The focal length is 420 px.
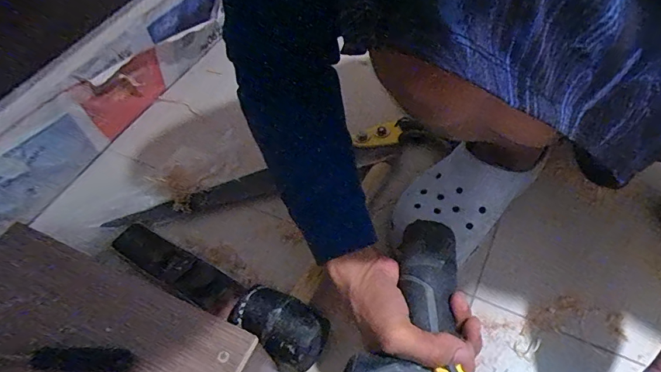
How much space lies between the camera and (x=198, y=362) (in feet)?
1.114

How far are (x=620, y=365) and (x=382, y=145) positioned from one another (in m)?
0.384

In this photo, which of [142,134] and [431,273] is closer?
[431,273]

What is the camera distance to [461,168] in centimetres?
50.6

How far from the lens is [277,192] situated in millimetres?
581

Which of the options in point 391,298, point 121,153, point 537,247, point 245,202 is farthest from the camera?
point 121,153

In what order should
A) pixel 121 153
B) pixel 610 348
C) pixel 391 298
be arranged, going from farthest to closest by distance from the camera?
1. pixel 121 153
2. pixel 610 348
3. pixel 391 298

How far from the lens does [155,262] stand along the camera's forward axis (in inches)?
20.37

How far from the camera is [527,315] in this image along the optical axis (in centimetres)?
45.3

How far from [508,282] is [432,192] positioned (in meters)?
0.139

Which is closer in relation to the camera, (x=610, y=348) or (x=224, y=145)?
(x=610, y=348)

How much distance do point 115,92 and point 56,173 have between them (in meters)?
0.143

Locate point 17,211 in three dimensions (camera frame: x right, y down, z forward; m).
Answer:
(-0.413, 0.035, 0.569)

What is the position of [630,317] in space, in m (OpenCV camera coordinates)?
(0.332, 0.146, 0.440)

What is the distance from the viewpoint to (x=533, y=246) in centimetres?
51.1

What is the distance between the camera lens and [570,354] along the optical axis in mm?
426

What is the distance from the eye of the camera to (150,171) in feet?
1.956

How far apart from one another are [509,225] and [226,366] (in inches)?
15.04

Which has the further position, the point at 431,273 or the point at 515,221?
the point at 515,221

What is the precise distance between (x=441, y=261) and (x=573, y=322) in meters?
0.201

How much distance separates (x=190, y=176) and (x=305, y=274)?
23.2cm

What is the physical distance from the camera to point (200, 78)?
811mm

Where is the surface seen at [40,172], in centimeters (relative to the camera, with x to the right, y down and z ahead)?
(-39.2, -1.7, 58.4)
